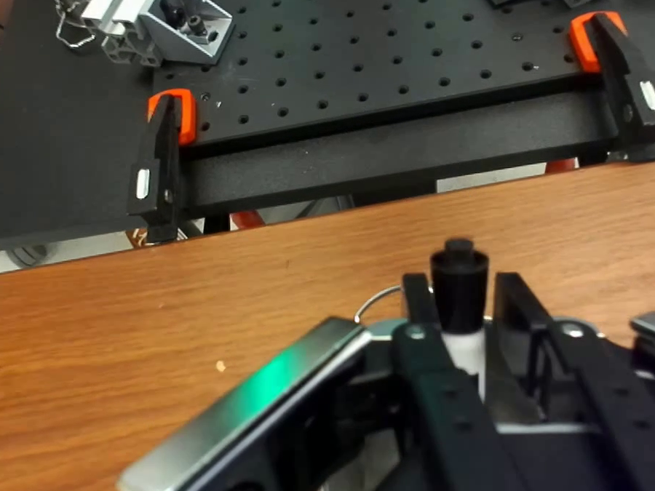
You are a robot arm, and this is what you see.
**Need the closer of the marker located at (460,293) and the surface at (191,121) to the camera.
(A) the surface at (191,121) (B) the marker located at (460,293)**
(B)

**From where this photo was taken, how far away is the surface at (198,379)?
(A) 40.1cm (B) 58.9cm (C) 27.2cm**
(C)

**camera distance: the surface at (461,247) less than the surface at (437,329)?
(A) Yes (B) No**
(B)

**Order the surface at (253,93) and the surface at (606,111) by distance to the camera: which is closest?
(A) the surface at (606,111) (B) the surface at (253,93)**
(A)

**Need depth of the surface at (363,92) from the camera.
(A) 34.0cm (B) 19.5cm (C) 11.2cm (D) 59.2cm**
(A)

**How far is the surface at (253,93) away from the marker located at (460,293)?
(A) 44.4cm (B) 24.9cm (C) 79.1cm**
(B)

